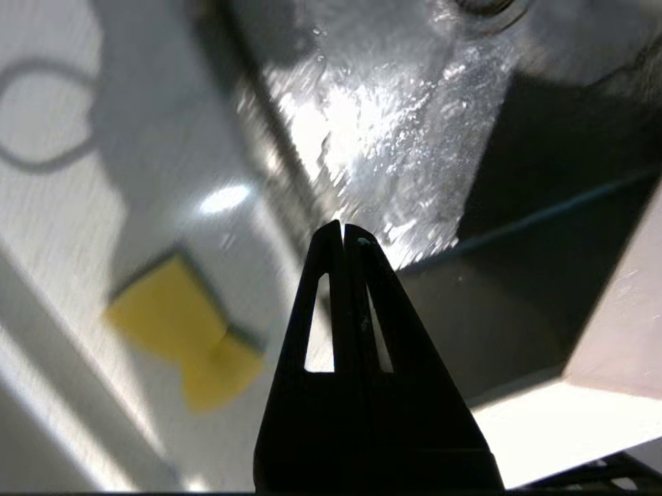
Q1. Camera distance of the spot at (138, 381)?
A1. Roughly 11.8 in.

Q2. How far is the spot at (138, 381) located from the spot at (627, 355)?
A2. The distance is about 14.1 in.

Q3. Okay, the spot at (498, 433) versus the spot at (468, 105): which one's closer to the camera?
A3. The spot at (498, 433) is nearer.

